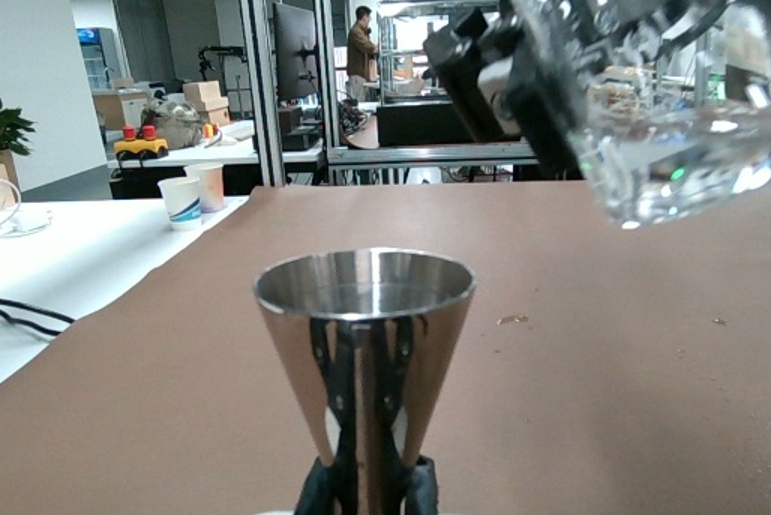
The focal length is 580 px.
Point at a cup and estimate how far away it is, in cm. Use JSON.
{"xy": [206, 171], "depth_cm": 109.1}
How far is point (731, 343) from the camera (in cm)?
53.4
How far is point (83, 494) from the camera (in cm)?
37.5
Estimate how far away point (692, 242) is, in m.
0.815
